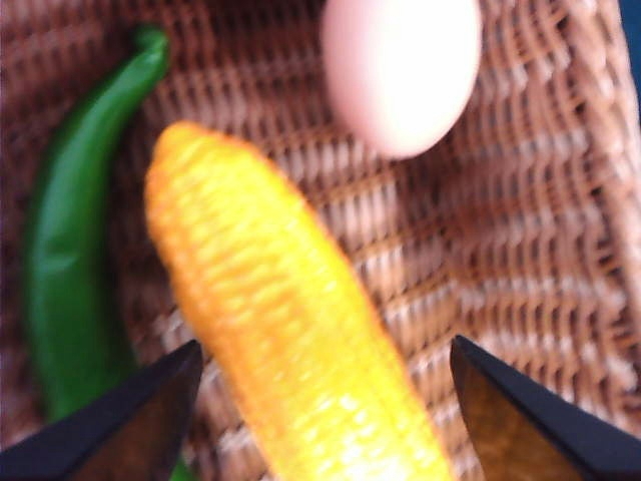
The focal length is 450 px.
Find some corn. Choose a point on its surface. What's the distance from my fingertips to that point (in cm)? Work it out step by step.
Where the fingertips would meet: at (331, 350), depth ~ 12.3 cm
Corn: at (291, 332), depth ~ 11.2 cm
Ahead = object depth - fingertip depth = 11.2 - 12.3 = -1.1 cm
Right of the fingertips ~ -1.0 cm
Down from the fingertips ~ -0.7 cm
Straight-line distance = sqrt(ahead**2 + right**2 + down**2) = sqrt((-1.1)**2 + (-1.0)**2 + (-0.7)**2) = 1.6 cm
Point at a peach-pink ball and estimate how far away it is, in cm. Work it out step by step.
Pixel: (401, 70)
Edge pixels: (327, 79), (475, 79)
Apparent span = 475 - 327 = 148 px
Physical span ~ 4.2 cm
Depth = focal length * physical span / apparent span = 450 * 4.2 / 148 = 12.8 cm
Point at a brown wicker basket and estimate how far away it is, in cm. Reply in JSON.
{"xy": [521, 261], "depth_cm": 14.4}
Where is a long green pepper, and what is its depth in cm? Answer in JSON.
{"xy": [70, 252], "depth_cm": 11.7}
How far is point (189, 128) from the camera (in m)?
0.121
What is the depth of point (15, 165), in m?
0.135
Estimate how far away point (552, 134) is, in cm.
12.7
